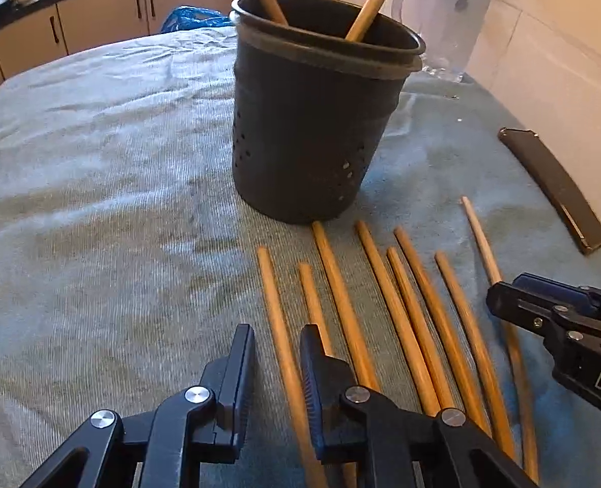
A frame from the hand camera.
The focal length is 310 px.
**Question:** Compute the depth of the spot at pixel (447, 366) in camera coordinates.
**Answer:** About 133 mm.

**Question:** Compute the depth of the spot at pixel (80, 156) in camera coordinates.
**Answer:** About 179 mm.

**Question:** Compute the depth of the spot at pixel (168, 321) in camera coordinates.
**Answer:** About 127 mm.

**Question:** Compute the depth of the spot at pixel (210, 336) in camera coordinates.
**Answer:** About 127 mm.

